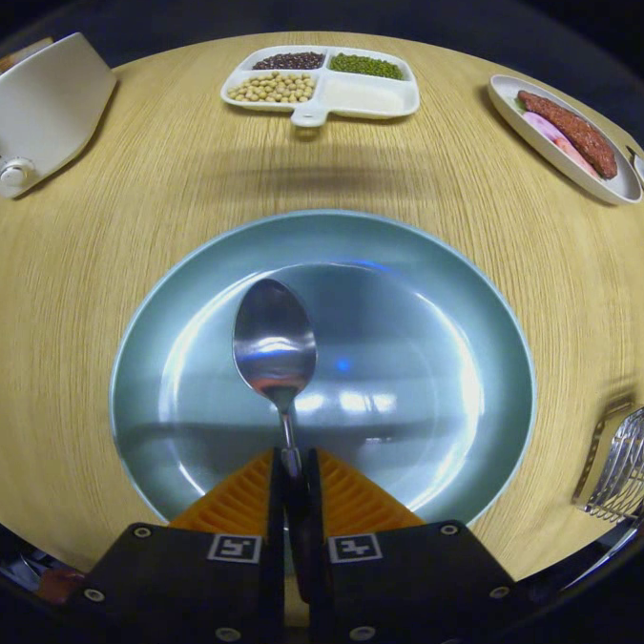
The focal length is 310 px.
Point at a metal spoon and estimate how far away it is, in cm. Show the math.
Position in the image: (274, 335)
Edge pixels: (243, 380), (309, 380)
Apparent span = 309 − 243 = 66 px
True span ≈ 3.1 cm
Depth = focal length × true span / apparent span = 310 × 3.1 / 66 = 14.6 cm
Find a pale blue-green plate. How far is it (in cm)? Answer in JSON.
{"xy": [418, 397], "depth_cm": 14.8}
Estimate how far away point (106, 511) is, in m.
0.153
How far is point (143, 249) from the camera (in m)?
0.178
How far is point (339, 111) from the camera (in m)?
0.170
